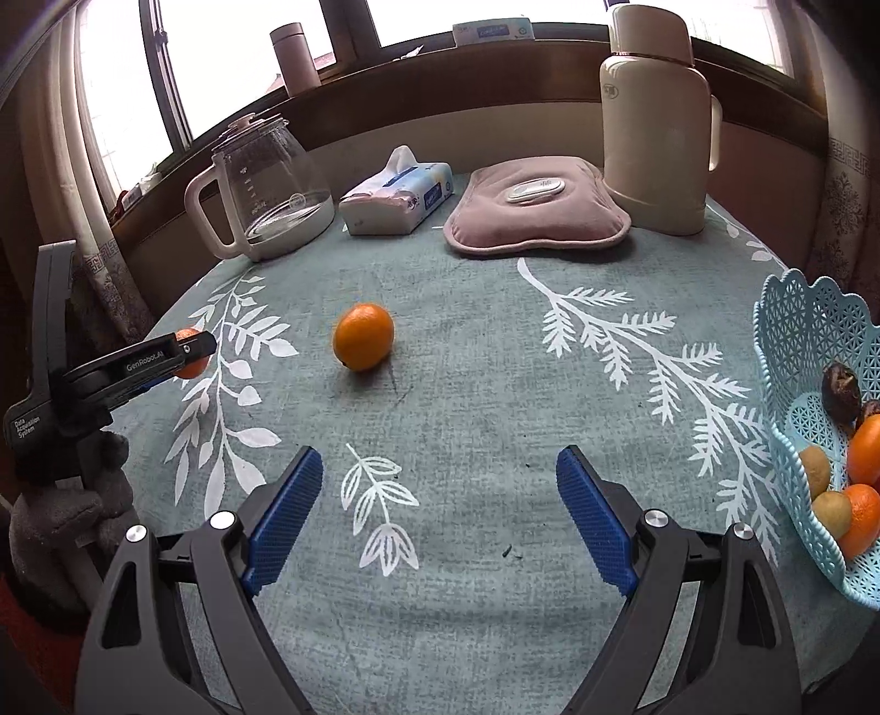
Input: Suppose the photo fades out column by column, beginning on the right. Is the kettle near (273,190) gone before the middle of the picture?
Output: No.
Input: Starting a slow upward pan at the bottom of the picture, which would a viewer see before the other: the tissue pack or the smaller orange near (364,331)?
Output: The smaller orange.
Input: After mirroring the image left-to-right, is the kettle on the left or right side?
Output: Right.
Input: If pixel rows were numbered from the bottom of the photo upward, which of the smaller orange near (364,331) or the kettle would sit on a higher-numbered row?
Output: The kettle.
